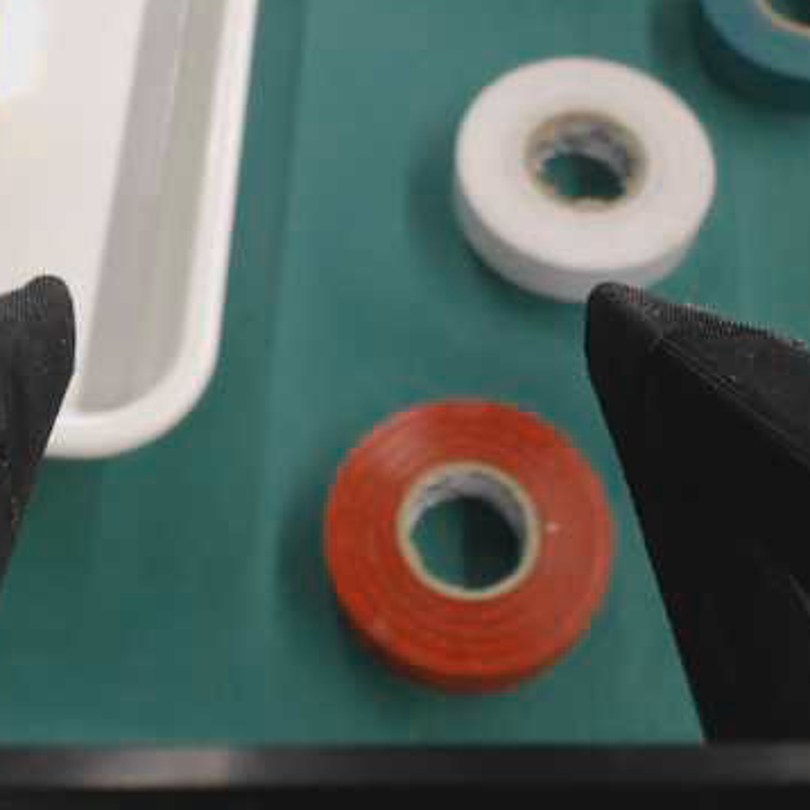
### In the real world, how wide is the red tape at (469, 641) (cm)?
7.3

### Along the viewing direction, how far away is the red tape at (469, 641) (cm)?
35.3

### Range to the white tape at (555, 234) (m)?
0.413

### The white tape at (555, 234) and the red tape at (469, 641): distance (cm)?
12.2

